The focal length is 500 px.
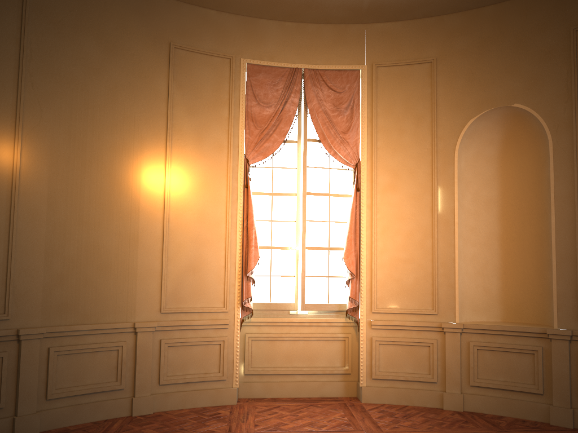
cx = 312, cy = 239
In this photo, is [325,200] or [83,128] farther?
[325,200]

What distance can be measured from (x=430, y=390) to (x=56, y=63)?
4.84 metres

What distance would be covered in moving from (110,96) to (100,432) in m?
3.10

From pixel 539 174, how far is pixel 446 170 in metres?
0.96

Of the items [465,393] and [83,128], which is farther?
[465,393]

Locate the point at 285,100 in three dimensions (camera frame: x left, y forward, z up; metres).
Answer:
(0.30, 5.64, 1.57)

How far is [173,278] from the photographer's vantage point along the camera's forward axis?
5.12 metres

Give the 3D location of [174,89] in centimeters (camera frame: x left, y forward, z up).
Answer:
(144, 525, 158)

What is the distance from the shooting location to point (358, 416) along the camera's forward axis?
191 inches

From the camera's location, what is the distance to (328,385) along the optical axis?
5638mm

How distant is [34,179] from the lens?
171 inches

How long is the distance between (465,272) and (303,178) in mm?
2066

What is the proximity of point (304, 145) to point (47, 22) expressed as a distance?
2.74m

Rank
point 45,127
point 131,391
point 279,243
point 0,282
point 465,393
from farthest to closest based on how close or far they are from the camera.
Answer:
point 279,243
point 465,393
point 131,391
point 45,127
point 0,282

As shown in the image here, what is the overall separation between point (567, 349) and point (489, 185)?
192cm

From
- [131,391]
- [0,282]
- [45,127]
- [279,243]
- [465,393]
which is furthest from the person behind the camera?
[279,243]

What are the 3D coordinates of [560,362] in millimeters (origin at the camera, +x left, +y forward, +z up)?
(-2320, 4670, -1151)

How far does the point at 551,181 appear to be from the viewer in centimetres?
487

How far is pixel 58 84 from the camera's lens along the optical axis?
4.53 meters

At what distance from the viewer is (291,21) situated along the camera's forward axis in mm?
5716

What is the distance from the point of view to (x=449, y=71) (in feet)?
17.9

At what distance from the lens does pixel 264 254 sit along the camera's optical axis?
571 cm

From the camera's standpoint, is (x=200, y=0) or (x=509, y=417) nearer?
(x=509, y=417)
